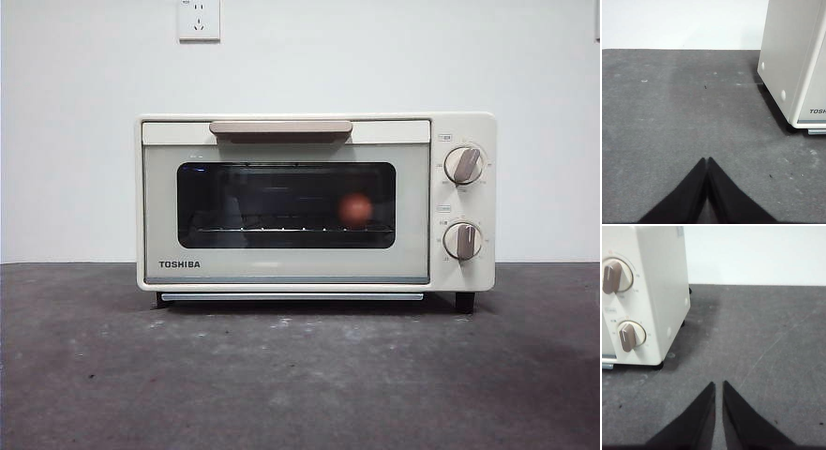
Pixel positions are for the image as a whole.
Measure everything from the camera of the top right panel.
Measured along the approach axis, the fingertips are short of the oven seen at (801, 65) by 17.2 cm.
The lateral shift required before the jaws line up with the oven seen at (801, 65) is 12.0 cm right.
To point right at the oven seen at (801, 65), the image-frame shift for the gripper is up.
